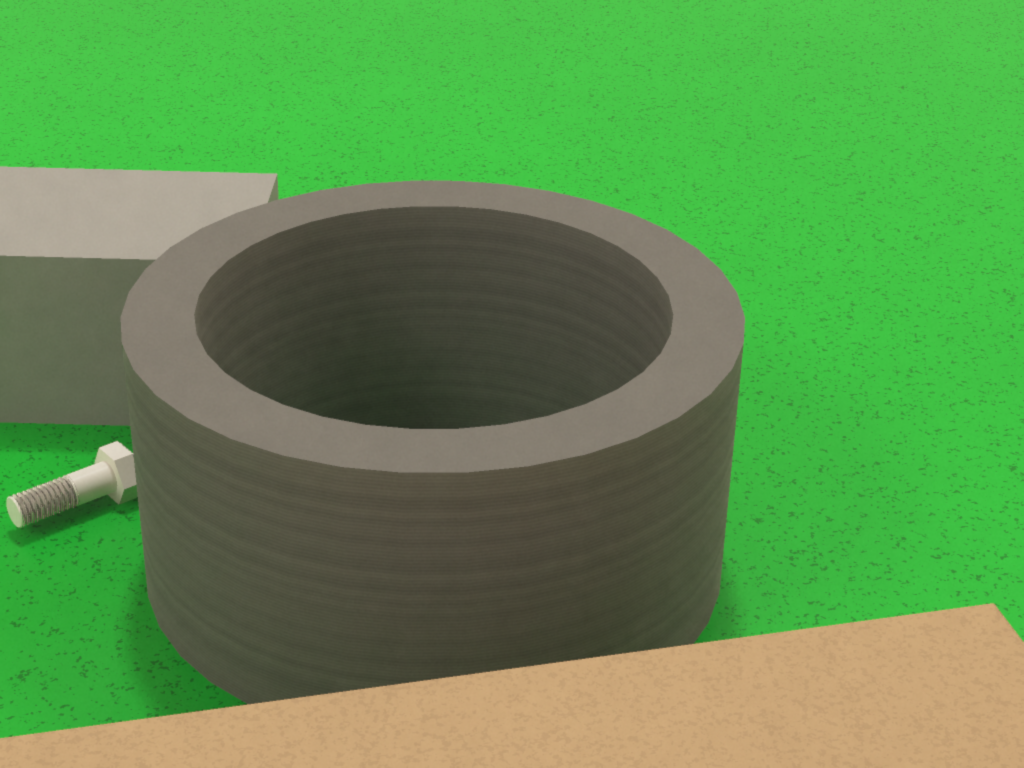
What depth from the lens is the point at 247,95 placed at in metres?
0.493

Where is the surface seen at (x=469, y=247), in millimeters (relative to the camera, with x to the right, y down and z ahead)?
(-8, -25, 320)

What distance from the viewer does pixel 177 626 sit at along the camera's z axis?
278 millimetres

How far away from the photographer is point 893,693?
22.0 centimetres

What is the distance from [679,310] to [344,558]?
7.1 cm

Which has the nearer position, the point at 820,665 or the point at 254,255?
the point at 820,665

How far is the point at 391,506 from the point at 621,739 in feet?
0.165

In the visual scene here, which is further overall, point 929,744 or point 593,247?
point 593,247

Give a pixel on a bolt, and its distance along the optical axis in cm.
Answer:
(78, 487), 31.0 cm

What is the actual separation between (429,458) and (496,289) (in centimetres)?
8.4

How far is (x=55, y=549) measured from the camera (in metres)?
0.305

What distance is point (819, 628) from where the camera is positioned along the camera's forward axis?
9.11 inches

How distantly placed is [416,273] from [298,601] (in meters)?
0.085

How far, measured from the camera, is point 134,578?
0.298 metres

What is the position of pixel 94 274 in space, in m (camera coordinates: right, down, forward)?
(-0.076, -0.020, 0.324)

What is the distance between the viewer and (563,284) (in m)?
0.316

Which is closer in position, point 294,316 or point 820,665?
point 820,665

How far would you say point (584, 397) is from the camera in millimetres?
324
